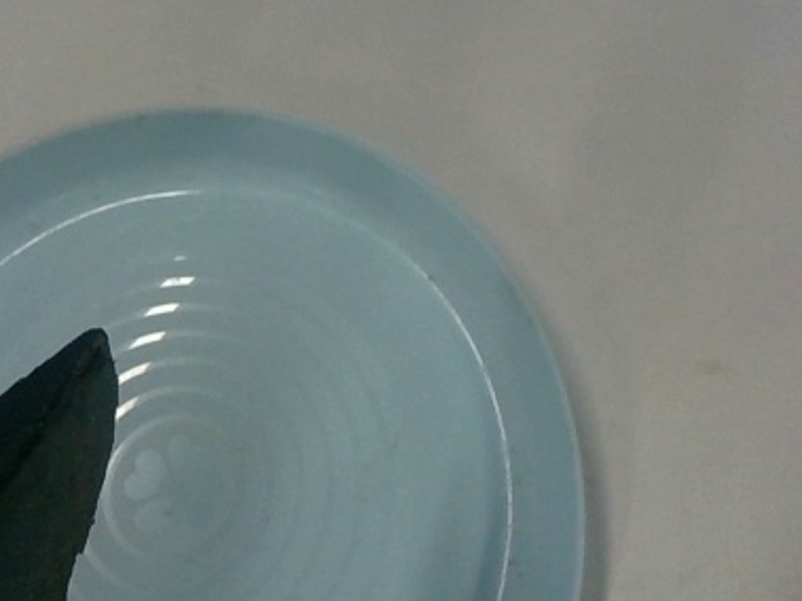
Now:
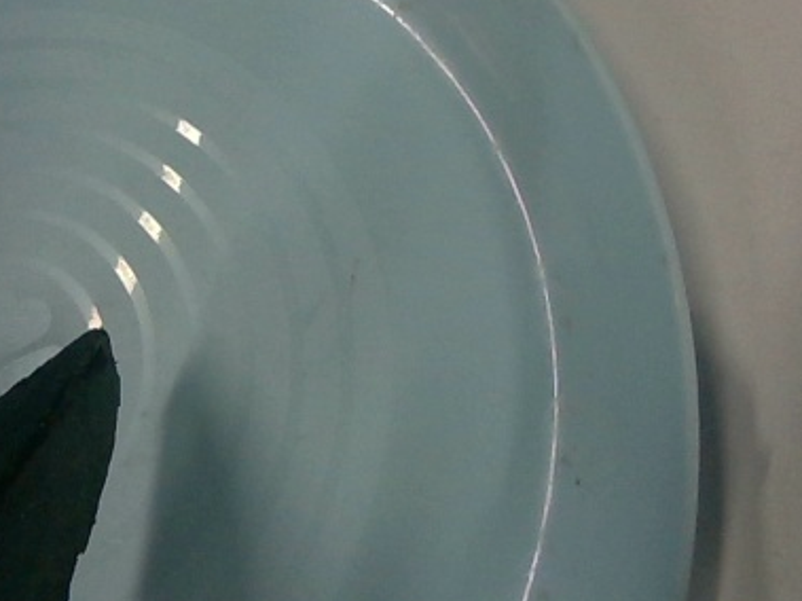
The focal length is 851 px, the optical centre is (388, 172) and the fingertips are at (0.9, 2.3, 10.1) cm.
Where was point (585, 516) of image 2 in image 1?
[522, 597]
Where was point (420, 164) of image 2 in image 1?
[437, 374]
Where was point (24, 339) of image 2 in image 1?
[193, 470]
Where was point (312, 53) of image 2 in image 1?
[375, 301]
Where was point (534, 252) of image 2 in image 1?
[501, 435]
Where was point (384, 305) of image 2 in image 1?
[412, 462]
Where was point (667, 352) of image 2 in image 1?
[570, 501]
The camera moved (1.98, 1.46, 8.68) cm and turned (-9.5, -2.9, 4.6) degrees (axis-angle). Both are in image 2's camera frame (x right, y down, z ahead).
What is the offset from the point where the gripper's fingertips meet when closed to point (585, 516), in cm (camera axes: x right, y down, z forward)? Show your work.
Same point in image 1: (522, 597)
Lens distortion: small
Without the rotation = (522, 597) rotated by (9.5, 2.9, -4.6) degrees = (583, 423)
Disparity in y = 423 - 516 = -93 px
Pixels from centre = 423 - 172 = 251 px
Depth = (focal length · move down - pixels from centre · move ahead) / disparity = (851 · 1.46 - 251 · 8.68) / (-93) = (1242.46 - 2178.68) / (-93) = -936.22 / (-93) = 10.1 cm
Right of the camera = (x - centre x) · depth / focal length = (585 - 388) · 10.1 / 851 = 2.3 cm
Down from the camera = (y - centre y) · depth / focal length = (516 - 172) · 10.1 / 851 = 4.1 cm
Offset = (right, down, depth) - fingertips = (2.3, 4.1, 10.1) - (0.9, 2.3, 10.1) = (1.4, 1.8, 0.0) cm
Between the fingers? maybe
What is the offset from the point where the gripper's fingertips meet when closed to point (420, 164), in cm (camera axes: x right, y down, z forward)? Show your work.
Same point in image 1: (437, 374)
Lens distortion: small
Without the rotation = (437, 374) rotated by (9.5, 2.9, -4.6) degrees = (489, 224)
Disparity in x = 489 - 420 = 69 px
Pixels from centre = 489 - 388 = 101 px
Depth = (focal length · move right - pixels from centre · move ahead) / disparity = (851 · 1.98 - 101 · 8.68) / 69 = (1684.98 - 876.68) / 69 = 808.3 / 69 = 11.7 cm
Right of the camera = (x - centre x) · depth / focal length = (420 - 388) · 11.7 / 851 = 0.4 cm
Down from the camera = (y - centre y) · depth / focal length = (164 - 172) · 11.7 / 851 = -0.1 cm
Offset = (right, down, depth) - fingertips = (0.4, -0.1, 11.7) - (0.9, 2.3, 10.1) = (-0.5, -2.4, 1.6) cm
Between the fingers? no
